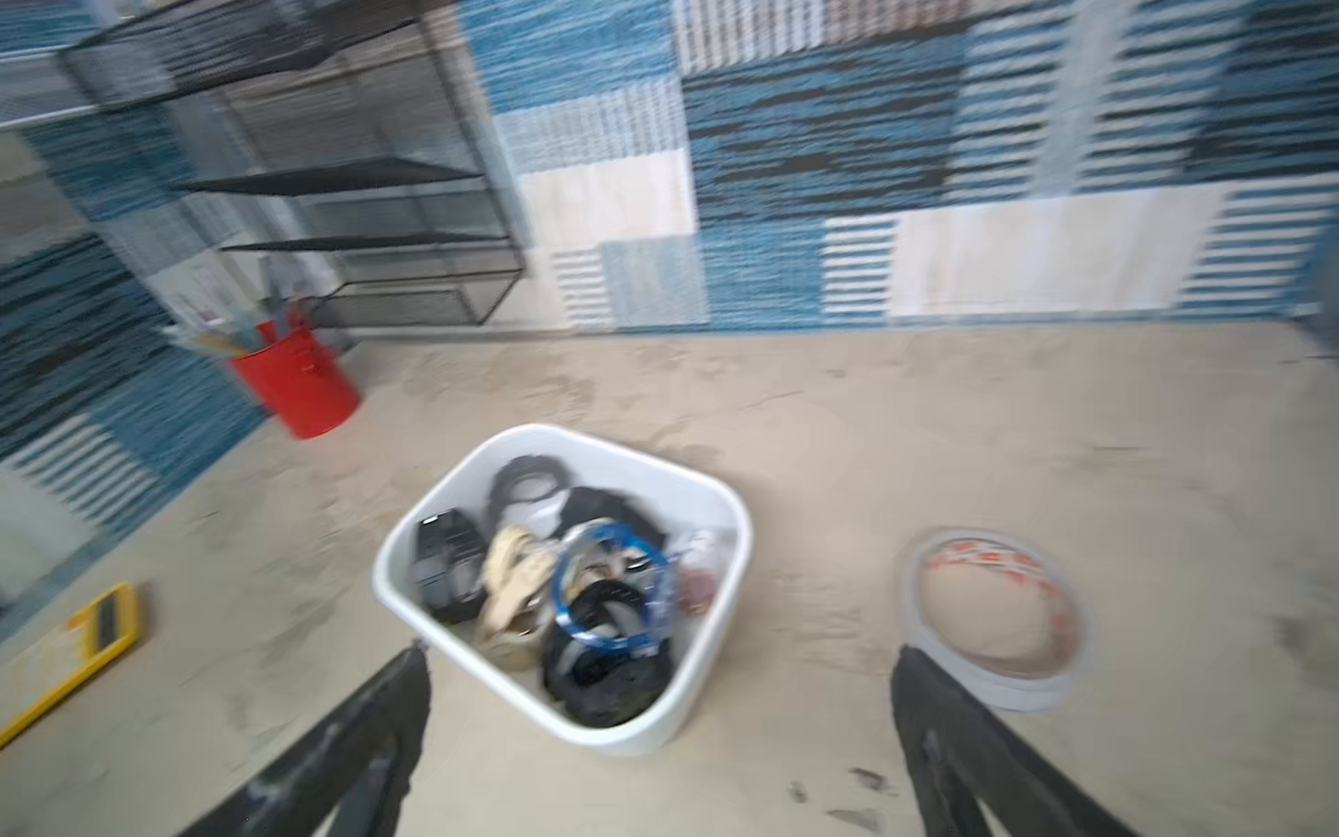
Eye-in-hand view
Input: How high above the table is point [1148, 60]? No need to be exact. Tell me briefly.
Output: Its height is 8 inches.
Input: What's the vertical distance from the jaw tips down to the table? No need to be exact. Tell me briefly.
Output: The tips are 8 inches up.
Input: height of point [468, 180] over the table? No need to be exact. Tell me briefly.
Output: It's 8 inches up.
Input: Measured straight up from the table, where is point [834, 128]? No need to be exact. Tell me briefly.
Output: It's 7 inches up.
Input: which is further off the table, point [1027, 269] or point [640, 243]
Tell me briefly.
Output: Point [640, 243] is higher.
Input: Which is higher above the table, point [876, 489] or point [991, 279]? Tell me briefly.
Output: It's point [991, 279].
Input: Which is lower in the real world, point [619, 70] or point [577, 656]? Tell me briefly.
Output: It's point [577, 656].
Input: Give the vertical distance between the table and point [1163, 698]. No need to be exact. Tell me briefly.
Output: It's 0 inches up.
